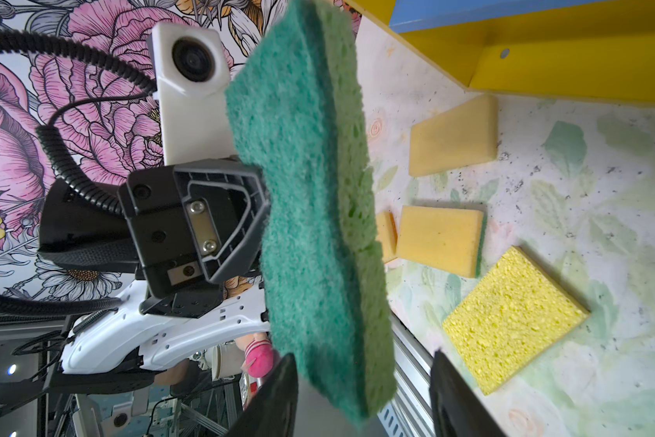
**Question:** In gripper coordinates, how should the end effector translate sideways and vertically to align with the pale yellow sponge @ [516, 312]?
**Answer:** The alignment correction needed for the pale yellow sponge @ [516, 312] in the end effector's frame is 147 mm to the right and 99 mm down.

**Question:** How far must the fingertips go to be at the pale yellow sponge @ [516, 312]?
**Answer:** The pale yellow sponge @ [516, 312] is located 214 mm from the end effector's fingertips.

